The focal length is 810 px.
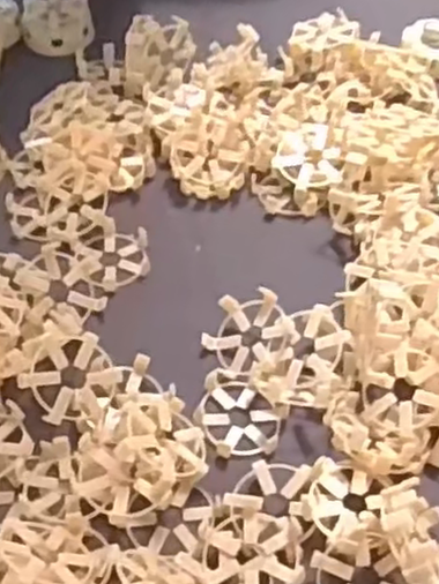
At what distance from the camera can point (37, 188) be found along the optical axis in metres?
0.682

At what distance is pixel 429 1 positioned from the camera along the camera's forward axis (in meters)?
0.878

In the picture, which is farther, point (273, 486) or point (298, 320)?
point (298, 320)

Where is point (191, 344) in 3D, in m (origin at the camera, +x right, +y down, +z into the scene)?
(-0.020, 0.039, 0.586)

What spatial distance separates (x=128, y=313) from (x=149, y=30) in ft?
0.909

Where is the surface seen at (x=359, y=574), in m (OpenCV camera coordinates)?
(0.081, 0.163, 0.450)

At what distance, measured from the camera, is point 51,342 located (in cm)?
52.2

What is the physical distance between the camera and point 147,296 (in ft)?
2.029

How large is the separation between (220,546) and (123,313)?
209mm

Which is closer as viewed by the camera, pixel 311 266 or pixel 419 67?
pixel 311 266

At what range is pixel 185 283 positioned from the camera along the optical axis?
0.628 meters

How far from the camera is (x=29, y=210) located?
25.97 inches

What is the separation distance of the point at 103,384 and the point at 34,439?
2.22 inches

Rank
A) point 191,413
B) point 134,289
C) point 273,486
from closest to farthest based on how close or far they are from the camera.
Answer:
point 273,486, point 191,413, point 134,289

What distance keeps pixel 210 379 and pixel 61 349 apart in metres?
0.100

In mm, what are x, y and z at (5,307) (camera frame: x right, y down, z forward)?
(-147, 12, 568)

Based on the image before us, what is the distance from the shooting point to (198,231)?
66.1cm

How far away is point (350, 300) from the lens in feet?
1.825

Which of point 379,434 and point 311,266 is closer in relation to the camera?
point 379,434

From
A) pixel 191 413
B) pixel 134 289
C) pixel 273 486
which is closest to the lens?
pixel 273 486

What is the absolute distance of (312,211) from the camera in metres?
0.660

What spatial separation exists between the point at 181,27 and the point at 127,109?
0.090 metres

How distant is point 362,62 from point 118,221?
268 millimetres
